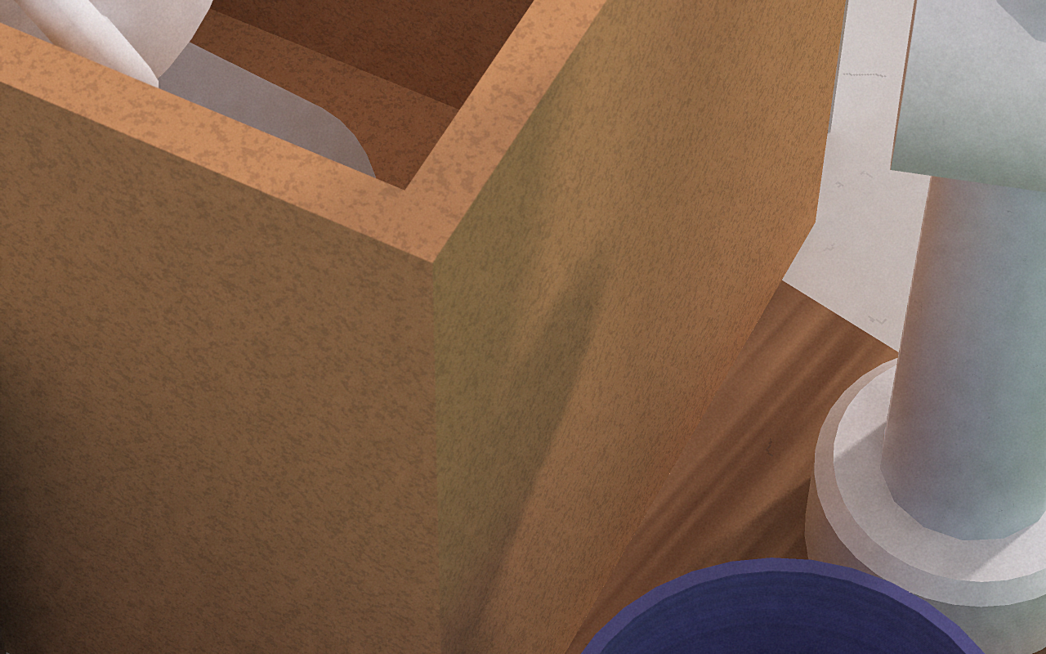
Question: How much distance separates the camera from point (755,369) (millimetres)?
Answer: Roughly 795 millimetres.

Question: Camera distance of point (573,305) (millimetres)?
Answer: Roughly 633 millimetres.

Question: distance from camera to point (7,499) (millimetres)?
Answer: Roughly 684 millimetres.

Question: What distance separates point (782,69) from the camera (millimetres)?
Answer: Roughly 720 millimetres.

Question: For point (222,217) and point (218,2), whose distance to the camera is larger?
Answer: Point (218,2).

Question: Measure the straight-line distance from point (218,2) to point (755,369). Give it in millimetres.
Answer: Roughly 177 millimetres.

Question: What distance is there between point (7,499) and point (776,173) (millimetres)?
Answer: Roughly 196 millimetres.

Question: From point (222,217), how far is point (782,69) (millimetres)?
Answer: Roughly 199 millimetres.

